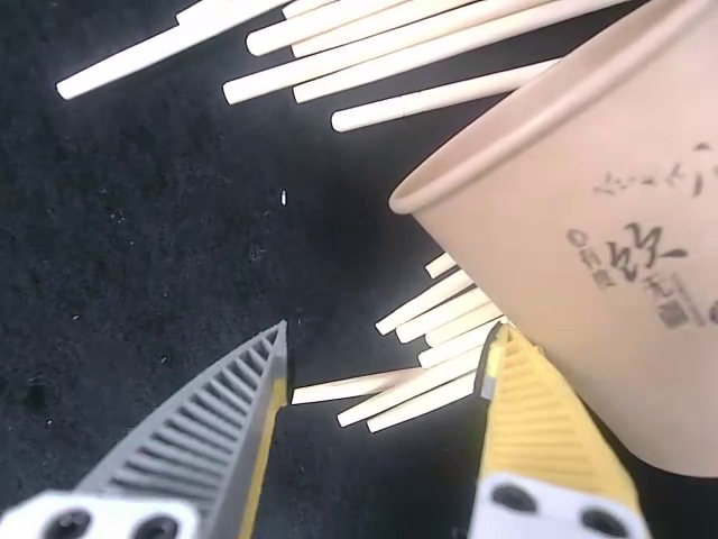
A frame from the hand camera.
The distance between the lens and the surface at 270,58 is 14.9 centimeters.
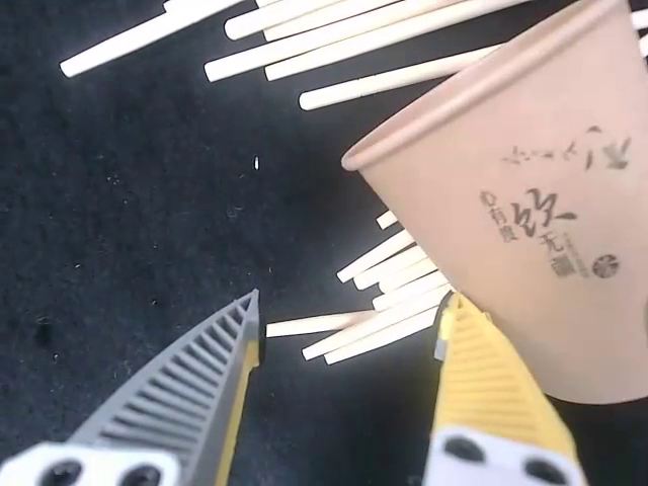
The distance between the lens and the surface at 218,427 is 8.8 centimeters.
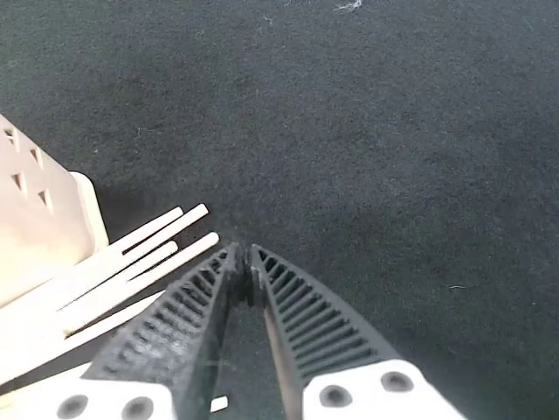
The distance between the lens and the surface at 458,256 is 18.1 centimeters.
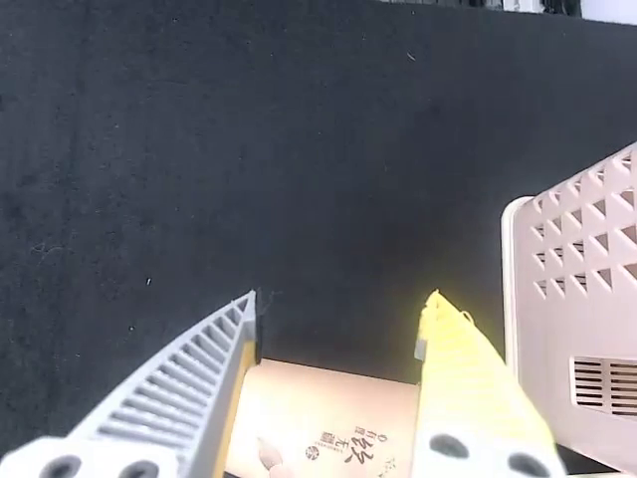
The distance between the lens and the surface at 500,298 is 26.5 centimeters.
